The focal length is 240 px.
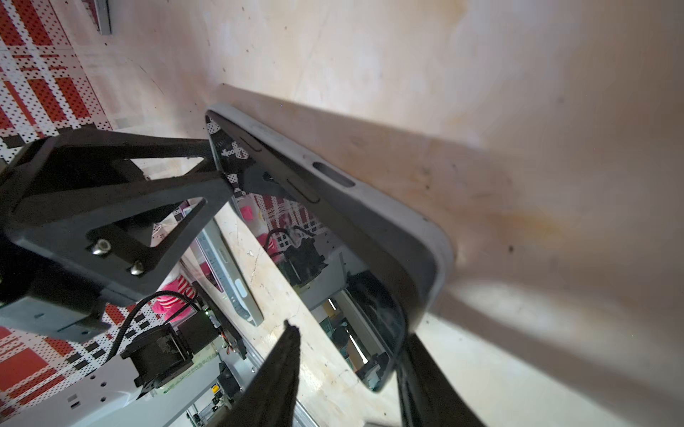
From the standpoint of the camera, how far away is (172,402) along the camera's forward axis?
0.861 meters

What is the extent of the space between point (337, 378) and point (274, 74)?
0.214m

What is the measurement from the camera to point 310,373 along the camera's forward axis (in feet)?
0.819

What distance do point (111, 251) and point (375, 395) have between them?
17.8cm

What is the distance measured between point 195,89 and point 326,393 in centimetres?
27.1

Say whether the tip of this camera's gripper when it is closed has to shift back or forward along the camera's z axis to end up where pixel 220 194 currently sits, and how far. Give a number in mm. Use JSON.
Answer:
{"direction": "forward", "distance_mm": 44}

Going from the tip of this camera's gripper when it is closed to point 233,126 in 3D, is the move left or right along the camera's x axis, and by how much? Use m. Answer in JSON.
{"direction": "left", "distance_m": 0.054}

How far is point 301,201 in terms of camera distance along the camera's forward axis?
0.079 meters

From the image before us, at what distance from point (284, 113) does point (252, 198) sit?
50 mm

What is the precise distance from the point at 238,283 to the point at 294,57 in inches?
9.59

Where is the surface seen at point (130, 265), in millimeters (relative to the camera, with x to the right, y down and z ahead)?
(-116, 29, 128)

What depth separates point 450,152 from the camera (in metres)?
0.066

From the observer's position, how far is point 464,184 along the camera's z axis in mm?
68

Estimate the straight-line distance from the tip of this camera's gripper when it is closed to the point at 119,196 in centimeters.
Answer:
12.0

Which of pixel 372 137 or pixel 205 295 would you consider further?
pixel 205 295

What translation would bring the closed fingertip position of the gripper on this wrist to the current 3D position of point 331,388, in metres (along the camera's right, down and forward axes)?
(-0.013, 0.106, 0.127)

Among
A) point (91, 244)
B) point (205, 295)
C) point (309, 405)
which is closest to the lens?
point (91, 244)

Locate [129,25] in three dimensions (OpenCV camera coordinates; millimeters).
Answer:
(-174, -137, 191)

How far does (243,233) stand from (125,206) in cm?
10.4

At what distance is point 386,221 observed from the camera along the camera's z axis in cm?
7.7

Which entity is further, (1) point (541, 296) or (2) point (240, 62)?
(2) point (240, 62)

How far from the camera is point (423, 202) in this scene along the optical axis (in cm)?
7.9

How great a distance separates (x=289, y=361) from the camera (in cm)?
8.0

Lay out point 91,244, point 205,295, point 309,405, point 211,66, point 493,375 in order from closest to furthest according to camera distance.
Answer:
1. point 493,375
2. point 91,244
3. point 211,66
4. point 309,405
5. point 205,295

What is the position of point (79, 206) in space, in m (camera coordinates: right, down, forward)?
(-0.116, -0.001, 0.103)

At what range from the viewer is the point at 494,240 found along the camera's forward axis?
0.228 feet
